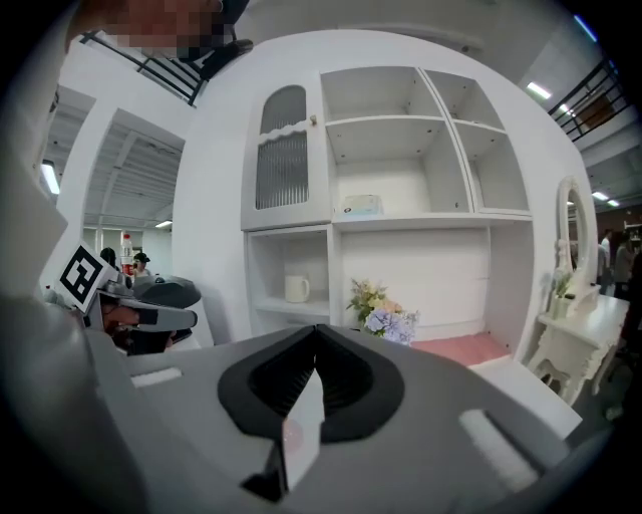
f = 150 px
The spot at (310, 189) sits 42.3 cm from the camera.
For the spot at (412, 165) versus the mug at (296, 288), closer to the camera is the mug at (296, 288).
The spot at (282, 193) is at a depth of 45.2 cm.
